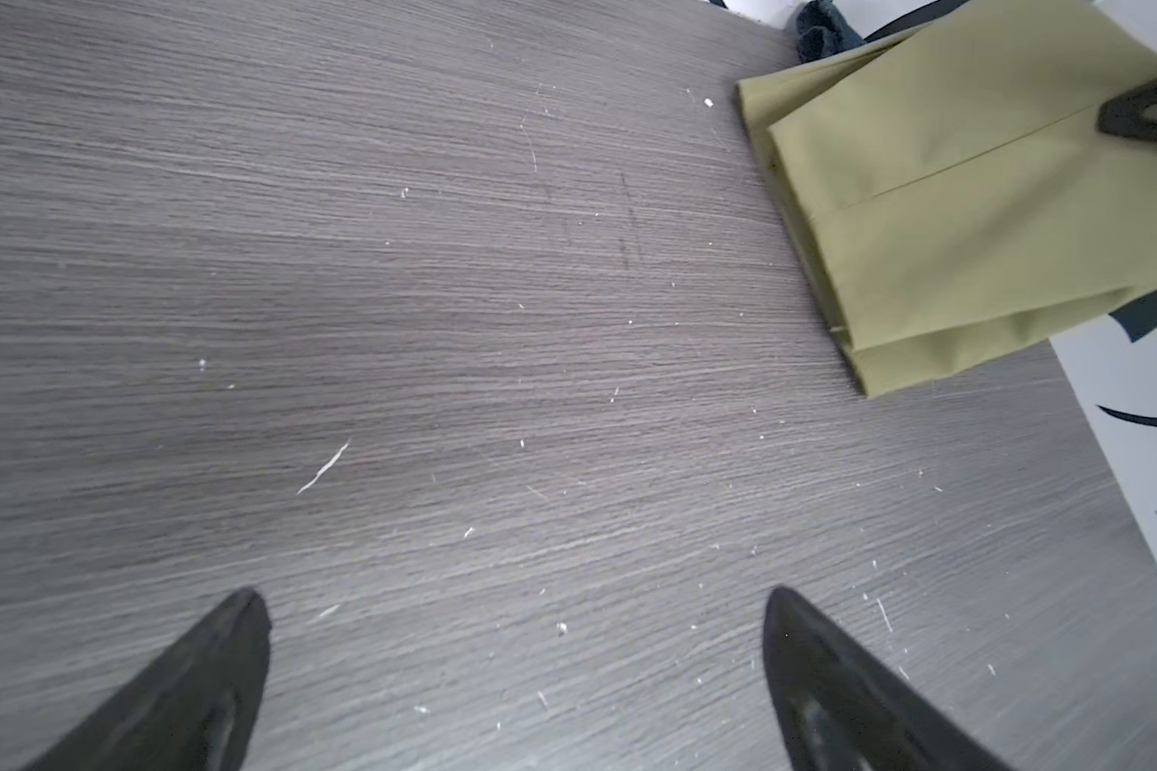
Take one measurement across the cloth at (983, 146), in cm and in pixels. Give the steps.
Real span ≈ 19.5 cm
Edges: (934, 22), (1057, 331)
Span in pixels = √((1057 − 934)² + (331 − 22)²) = 333 px
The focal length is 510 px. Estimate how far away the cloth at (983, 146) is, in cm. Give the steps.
Depth = focal length × real span ÷ span in pixels = 510 × 19.5 ÷ 333 = 29.9 cm
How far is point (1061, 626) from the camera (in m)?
0.352
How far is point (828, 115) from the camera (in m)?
0.355
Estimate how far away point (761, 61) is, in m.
0.444
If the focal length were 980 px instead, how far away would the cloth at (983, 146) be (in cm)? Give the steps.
Depth = focal length × real span ÷ span in pixels = 980 × 19.5 ÷ 333 = 57.4 cm
